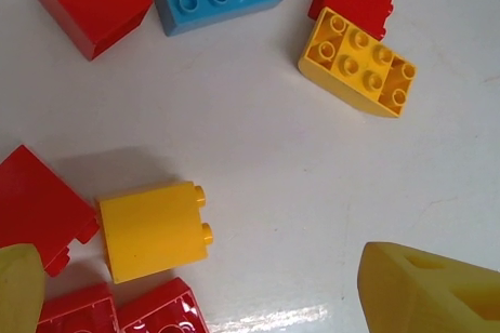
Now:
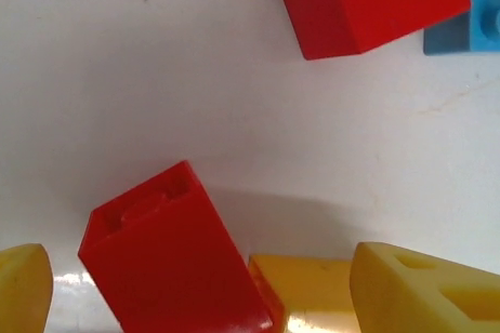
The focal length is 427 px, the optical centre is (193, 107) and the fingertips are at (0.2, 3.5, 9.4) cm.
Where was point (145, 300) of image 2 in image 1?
[5, 223]
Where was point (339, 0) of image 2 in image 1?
[74, 19]
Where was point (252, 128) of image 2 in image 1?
[68, 113]
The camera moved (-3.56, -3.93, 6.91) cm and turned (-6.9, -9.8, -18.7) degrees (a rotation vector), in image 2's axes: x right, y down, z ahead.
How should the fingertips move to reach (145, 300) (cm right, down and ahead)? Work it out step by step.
In image 1: (5, 223)
Lens distortion: small
With the camera's turn undone = (5, 223) rotated by (6.9, 9.8, 18.7) degrees = (71, 115)
Parallax in y = 115 - 300 = -185 px
Pixels from centre = 115 - 107 = 8 px
Depth = (focal length × move down - pixels from centre × move ahead) / parallax = (427 × (-3.93) - 8 × 6.91) / (-185) = (-1678.11 - 55.28) / (-185) = -1733.39 / (-185) = 9.4 cm
Right of the camera = (x - centre x) × depth / focal length = (145 - 193) × 9.4 / 427 = -1.1 cm
Down from the camera = (y - centre y) × depth / focal length = (300 - 107) × 9.4 / 427 = 4.2 cm
Offset = (right, down, depth) - fingertips = (-1.1, 4.2, 9.4) - (0.2, 3.5, 9.4) = (-1.3, 0.7, 0.0) cm
Between the fingers? yes
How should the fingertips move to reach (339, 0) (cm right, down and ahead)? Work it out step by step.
In image 1: (74, 19)
Lens distortion: small
With the camera's turn undone = (74, 19) rotated by (6.9, 9.8, 18.7) degrees = (189, -55)
Parallax in x = 189 - 339 = -150 px
Pixels from centre = 189 - 193 = -4 px
Depth = (focal length × move right - pixels from centre × move ahead) / parallax = (427 × (-3.56) - (-4) × 6.91) / (-150) = (-1520.12 - (-27.64)) / (-150) = -1492.48 / (-150) = 9.9 cm
Right of the camera = (x - centre x) × depth / focal length = (339 - 193) × 9.9 / 427 = 3.4 cm
Down from the camera = (y - centre y) × depth / focal length = (0 - 107) × 9.9 / 427 = -2.5 cm
Offset = (right, down, depth) - fingertips = (3.4, -2.5, 9.9) - (0.2, 3.5, 9.4) = (3.2, -6.0, 0.5) cm
Between the fingers? no
